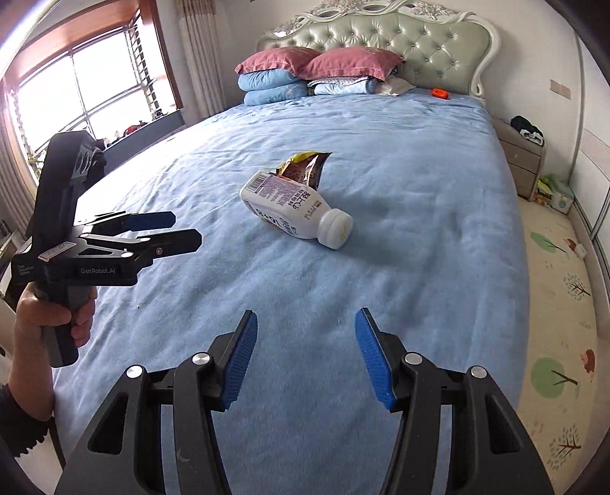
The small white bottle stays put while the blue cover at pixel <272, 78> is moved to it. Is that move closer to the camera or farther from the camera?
Closer
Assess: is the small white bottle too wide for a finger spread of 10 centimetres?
No
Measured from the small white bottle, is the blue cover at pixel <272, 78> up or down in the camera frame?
Up
